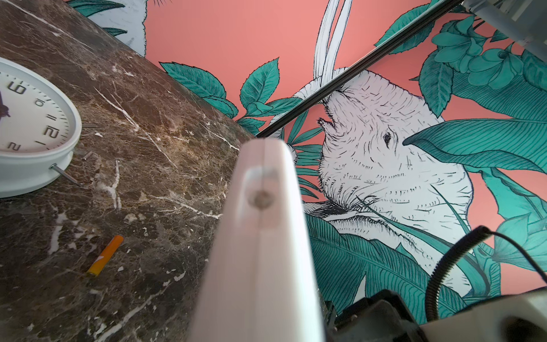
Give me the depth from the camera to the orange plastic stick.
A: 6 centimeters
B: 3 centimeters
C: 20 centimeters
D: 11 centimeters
C
